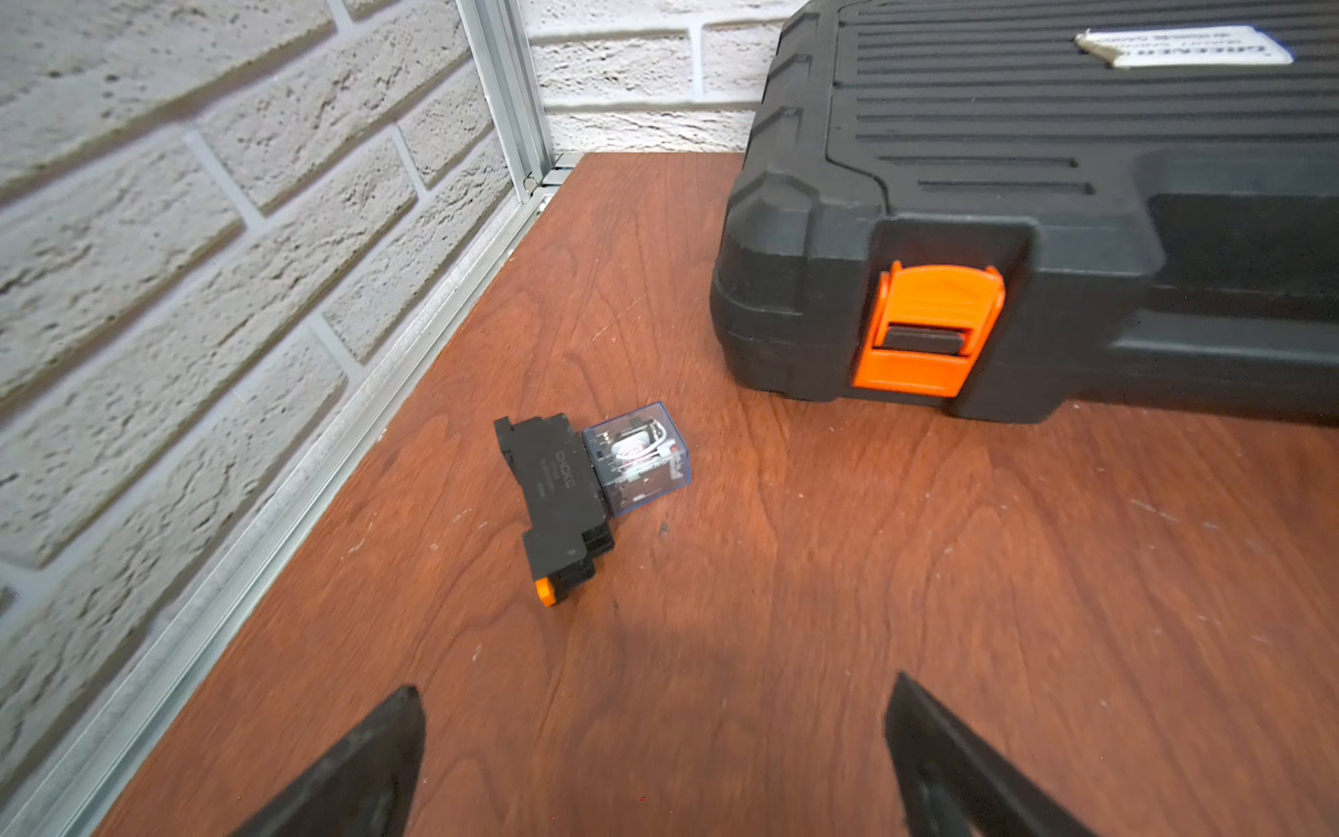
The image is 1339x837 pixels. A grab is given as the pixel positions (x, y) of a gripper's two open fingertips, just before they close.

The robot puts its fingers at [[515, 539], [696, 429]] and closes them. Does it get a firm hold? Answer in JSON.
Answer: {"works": true}

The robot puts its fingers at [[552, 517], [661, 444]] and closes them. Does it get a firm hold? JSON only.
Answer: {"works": false, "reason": "too_narrow"}

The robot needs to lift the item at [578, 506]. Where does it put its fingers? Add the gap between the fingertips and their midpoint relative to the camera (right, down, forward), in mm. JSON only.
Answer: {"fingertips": [[510, 527], [705, 442]], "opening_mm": 84, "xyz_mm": [-20, 21, 190]}

